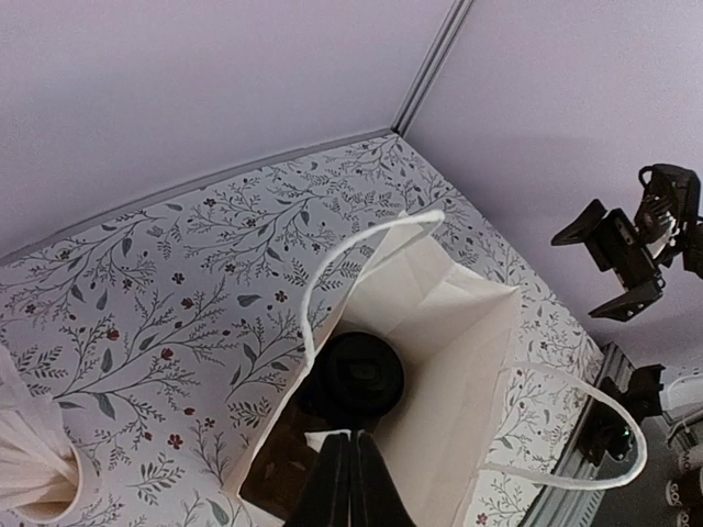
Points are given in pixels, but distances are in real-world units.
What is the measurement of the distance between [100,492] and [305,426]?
0.25 meters

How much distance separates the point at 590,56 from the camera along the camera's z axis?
0.52 metres

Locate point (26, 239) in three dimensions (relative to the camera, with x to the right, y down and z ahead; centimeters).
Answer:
(-46.2, -2.6, 40.1)

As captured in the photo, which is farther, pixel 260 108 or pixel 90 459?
pixel 260 108

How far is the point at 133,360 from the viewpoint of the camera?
1.250 ft

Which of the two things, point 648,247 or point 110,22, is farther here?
point 648,247

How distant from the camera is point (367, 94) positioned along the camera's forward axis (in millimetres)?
719

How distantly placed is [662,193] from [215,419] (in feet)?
1.91

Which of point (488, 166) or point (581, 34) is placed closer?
point (581, 34)

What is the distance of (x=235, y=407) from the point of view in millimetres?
394

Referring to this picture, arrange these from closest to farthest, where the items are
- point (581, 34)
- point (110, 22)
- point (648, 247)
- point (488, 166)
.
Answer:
point (110, 22) → point (648, 247) → point (581, 34) → point (488, 166)

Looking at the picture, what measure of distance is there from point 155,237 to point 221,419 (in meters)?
0.27

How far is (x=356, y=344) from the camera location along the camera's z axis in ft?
1.16

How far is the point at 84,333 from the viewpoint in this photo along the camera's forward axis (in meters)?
0.37

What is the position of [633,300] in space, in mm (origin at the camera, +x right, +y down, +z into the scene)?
(301, 44, 315)

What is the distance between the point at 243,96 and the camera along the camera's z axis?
1.691 feet

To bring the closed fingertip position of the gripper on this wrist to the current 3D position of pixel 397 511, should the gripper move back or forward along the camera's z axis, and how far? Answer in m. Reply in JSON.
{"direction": "back", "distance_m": 0.035}

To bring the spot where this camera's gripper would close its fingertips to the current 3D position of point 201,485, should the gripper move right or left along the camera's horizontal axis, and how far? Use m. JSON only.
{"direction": "left", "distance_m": 0.157}

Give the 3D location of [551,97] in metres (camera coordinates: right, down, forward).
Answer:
(0.398, -0.315, 0.612)

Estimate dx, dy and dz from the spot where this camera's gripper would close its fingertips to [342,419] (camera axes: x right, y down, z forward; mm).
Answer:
(-6, 98, 231)

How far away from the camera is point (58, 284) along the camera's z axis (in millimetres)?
391

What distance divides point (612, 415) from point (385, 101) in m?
0.79

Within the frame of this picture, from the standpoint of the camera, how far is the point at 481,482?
428 millimetres

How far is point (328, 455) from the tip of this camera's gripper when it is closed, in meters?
0.02

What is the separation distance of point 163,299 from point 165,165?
211 millimetres

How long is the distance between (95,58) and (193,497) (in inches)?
19.33

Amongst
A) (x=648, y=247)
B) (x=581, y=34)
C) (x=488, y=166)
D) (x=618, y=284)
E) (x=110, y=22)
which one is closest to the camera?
(x=110, y=22)
